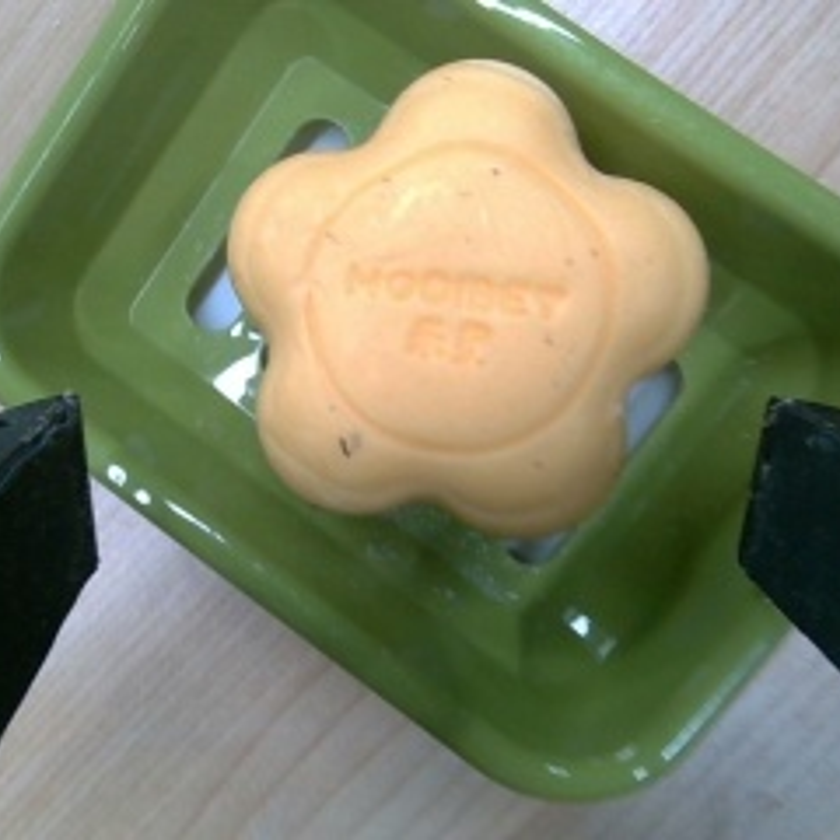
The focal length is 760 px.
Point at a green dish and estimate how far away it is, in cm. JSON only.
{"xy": [568, 659], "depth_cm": 12.3}
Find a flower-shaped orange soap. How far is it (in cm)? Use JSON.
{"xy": [470, 278], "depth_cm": 9.4}
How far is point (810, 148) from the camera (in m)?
0.130
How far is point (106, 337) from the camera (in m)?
0.130
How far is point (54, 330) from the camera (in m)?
0.121
